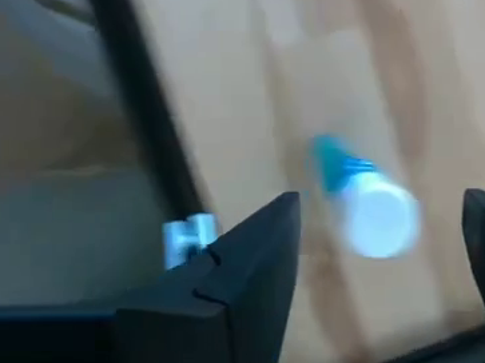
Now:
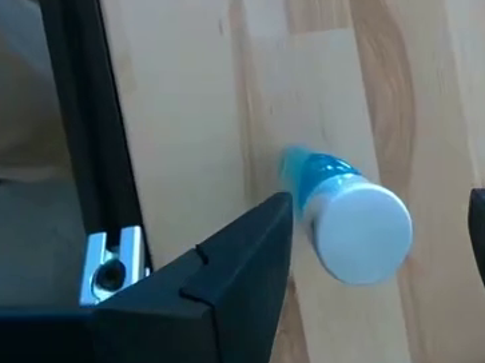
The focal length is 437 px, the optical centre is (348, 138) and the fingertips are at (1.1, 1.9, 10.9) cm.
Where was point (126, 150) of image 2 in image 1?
[182, 157]
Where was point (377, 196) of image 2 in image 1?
[385, 197]
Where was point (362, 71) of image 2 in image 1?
[373, 65]
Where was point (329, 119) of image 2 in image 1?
[349, 108]
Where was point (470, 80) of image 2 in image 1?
[472, 58]
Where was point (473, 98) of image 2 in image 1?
[476, 73]
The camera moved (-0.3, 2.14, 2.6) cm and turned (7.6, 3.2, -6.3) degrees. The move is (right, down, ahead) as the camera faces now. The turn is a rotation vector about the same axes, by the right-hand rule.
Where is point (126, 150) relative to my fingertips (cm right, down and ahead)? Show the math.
Same point in image 1: (182, 157)
Lens distortion: small
Without the rotation = (182, 157) rotated by (-7.6, -3.2, 6.3) degrees = (147, 196)
Shift in y = 196 − 150 = 46 px
Pixels from centre = 196 − 138 = 58 px
Depth = (focal length × move down − pixels from centre × move ahead) / shift = (437 × 2.14 − 58 × 2.6) / 46 = (935.18 − 150.8) / 46 = 784.38 / 46 = 17.1 cm
Right of the camera = (x − centre x) × depth / focal length = (126 − 348) × 17.1 / 437 = -8.7 cm
Down from the camera = (y − centre y) × depth / focal length = (150 − 138) × 17.1 / 437 = 0.5 cm
From the fingertips = (right, down, depth) − fingertips = (-8.7, 0.5, 17.1) − (1.1, 1.9, 10.9) = (-9.8, -1.4, 6.2) cm
Between the fingers? no
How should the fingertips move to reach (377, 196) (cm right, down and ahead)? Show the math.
Same point in image 1: (385, 197)
Lens distortion: small
Without the rotation = (385, 197) rotated by (-7.6, -3.2, 6.3) degrees = (351, 260)
Shift in y = 260 − 196 = 64 px
Pixels from centre = 260 − 138 = 122 px
Depth = (focal length × move down − pixels from centre × move ahead) / shift = (437 × 2.14 − 122 × 2.6) / 64 = (935.18 − 317.2) / 64 = 617.98 / 64 = 9.7 cm
Right of the camera = (x − centre x) × depth / focal length = (377 − 348) × 9.7 / 437 = 0.6 cm
Down from the camera = (y − centre y) × depth / focal length = (196 − 138) × 9.7 / 437 = 1.3 cm
From the fingertips = (right, down, depth) − fingertips = (0.6, 1.3, 9.7) − (1.1, 1.9, 10.9) = (-0.5, -0.6, -1.2) cm
Between the fingers? yes
